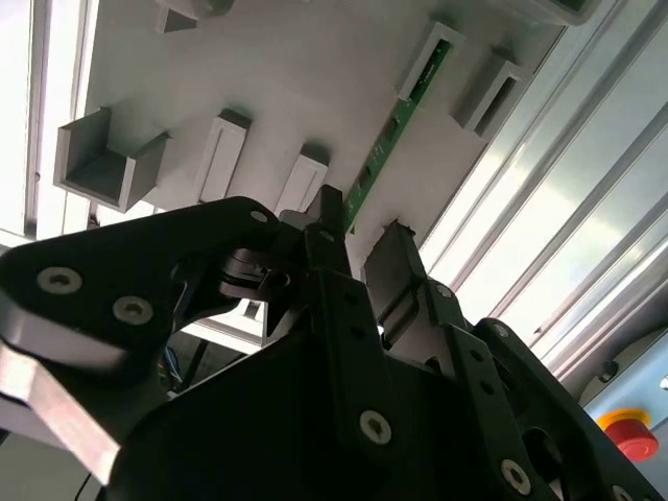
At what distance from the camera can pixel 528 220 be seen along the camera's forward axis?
0.834ft

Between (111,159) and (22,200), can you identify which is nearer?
(111,159)

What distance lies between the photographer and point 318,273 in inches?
3.78

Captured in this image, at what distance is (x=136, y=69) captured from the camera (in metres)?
0.213

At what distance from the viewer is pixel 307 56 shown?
20.6cm

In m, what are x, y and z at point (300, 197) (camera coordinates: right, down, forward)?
(-0.018, -0.028, 0.236)

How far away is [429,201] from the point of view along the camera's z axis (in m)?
0.245

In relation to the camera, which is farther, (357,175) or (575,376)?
(575,376)

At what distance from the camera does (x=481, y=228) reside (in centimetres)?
26.0

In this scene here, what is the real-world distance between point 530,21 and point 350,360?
0.644 feet

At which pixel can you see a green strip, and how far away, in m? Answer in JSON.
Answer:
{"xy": [392, 129], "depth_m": 0.210}

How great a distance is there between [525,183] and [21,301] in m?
0.246

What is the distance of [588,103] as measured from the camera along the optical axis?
0.712 feet

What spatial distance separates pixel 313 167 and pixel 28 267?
169 millimetres

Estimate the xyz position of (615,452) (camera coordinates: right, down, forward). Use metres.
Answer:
(0.062, 0.045, 0.090)

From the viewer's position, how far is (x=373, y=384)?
0.073 m

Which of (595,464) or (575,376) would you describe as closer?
(595,464)

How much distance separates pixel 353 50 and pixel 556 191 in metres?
0.144
